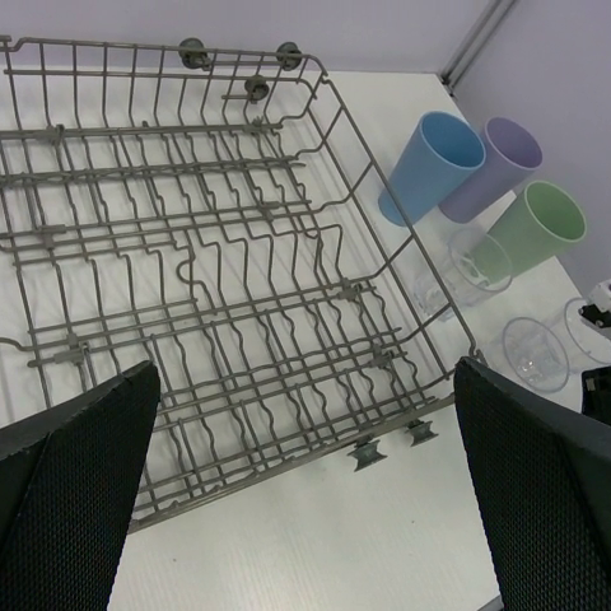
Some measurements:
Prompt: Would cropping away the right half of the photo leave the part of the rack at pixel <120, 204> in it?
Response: yes

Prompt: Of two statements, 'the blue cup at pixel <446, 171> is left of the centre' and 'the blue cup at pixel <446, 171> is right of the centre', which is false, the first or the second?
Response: the first

